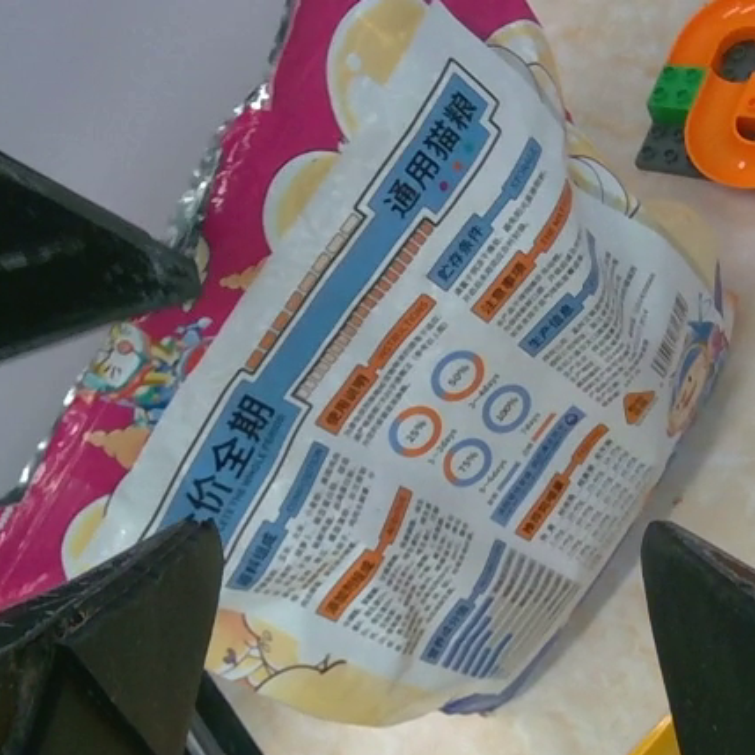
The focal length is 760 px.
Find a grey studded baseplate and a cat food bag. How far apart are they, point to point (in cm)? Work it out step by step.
Grey studded baseplate: pixel (748, 60), depth ≈ 49.7 cm
Cat food bag: pixel (410, 403), depth ≈ 32.4 cm
Difference in the image plane ≈ 31.5 cm
Depth difference = 49.7 - 32.4 = 17.3 cm
Straight-line distance = sqrt(difference in the image plane^2 + depth difference^2) = sqrt(31.5^2 + 17.3^2) = 35.9 cm
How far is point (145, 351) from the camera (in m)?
0.267
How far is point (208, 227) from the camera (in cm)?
25.6
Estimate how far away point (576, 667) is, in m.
0.466
